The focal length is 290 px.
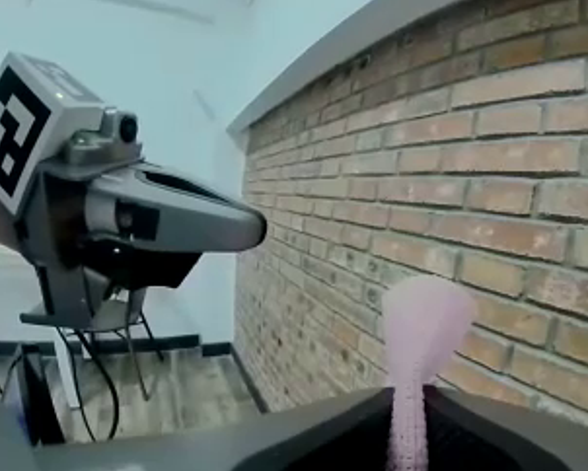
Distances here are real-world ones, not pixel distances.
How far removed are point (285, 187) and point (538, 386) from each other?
1.057m

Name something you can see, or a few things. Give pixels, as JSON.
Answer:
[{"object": "cloth", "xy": [409, 384]}]

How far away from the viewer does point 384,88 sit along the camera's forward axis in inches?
24.76

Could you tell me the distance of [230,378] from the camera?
1.732m

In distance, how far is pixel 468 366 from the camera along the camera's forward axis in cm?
37.3

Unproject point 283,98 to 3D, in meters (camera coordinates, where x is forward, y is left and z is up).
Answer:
(1.160, 0.066, 0.541)

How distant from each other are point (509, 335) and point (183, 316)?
6.630ft

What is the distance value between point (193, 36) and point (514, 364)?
231.8cm

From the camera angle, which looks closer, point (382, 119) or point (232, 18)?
point (382, 119)

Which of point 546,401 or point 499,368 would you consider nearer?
point 546,401

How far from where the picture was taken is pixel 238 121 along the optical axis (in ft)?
5.343

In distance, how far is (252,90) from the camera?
1.271m

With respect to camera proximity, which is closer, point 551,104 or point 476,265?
point 551,104

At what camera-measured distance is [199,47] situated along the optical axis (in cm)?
181.5

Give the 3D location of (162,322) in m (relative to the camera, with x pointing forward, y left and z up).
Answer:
(1.993, 0.891, -0.551)

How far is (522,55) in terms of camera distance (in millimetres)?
307

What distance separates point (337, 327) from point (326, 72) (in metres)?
0.812

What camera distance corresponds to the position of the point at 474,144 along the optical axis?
39.0cm
